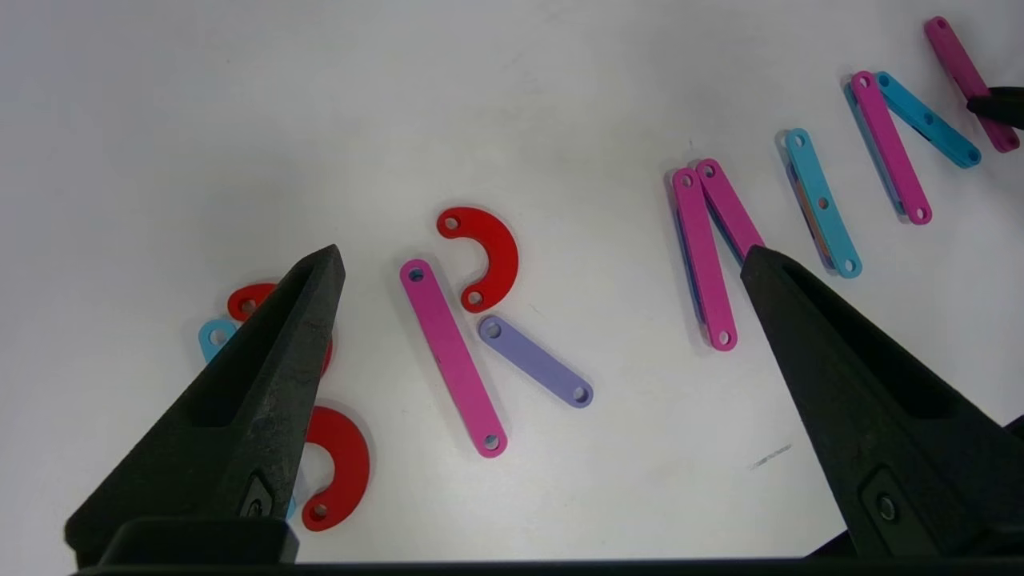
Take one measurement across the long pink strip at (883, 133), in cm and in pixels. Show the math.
True span ≈ 13.0 cm
Edge pixels: (858, 73), (923, 224)
Span in pixels = √((923 − 858)² + (224 − 73)²) = 164 px
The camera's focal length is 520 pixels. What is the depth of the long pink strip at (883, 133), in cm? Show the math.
Distance from the camera = focal length × true span ÷ span in pixels = 520 × 13.0 ÷ 164 = 41.2 cm
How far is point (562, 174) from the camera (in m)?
0.355
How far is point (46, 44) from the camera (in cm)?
30.2
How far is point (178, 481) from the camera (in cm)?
6.8
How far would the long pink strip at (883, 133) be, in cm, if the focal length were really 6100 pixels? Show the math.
Distance from the camera = focal length × true span ÷ span in pixels = 6100 × 13.0 ÷ 164 = 483.5 cm
